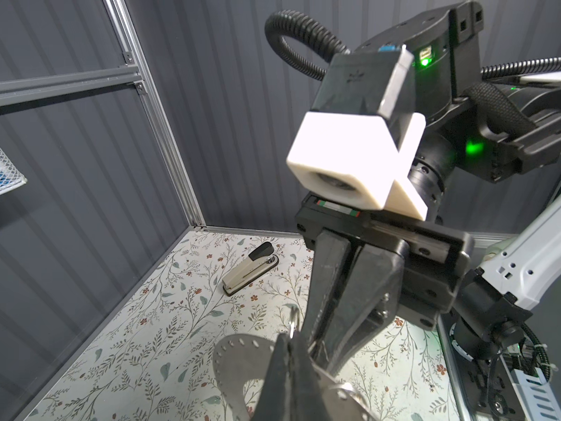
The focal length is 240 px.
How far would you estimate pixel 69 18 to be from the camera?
0.491 metres

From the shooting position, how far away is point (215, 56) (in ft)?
1.888

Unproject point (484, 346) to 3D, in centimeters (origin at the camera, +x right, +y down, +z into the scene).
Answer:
(32.1, 20.0, 35.9)

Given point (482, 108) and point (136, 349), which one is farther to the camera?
point (136, 349)

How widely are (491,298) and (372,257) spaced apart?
32.9 cm

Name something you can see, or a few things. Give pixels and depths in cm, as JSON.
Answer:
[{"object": "beige stapler", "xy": [248, 273], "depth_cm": 59.4}]

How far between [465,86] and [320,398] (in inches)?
7.56

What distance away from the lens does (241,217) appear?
0.832m

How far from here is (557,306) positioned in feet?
1.443

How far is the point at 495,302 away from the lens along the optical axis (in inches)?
12.41

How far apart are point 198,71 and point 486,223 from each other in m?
0.837

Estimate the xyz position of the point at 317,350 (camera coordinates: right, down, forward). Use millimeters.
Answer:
(19, 66, 119)

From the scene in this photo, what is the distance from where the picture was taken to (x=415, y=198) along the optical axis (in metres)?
0.118

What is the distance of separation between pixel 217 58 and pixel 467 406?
0.791 meters

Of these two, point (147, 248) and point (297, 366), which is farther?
point (147, 248)

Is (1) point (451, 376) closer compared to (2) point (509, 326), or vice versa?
(2) point (509, 326)

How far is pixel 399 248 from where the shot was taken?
0.122 m

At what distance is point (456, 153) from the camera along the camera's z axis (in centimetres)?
18.7
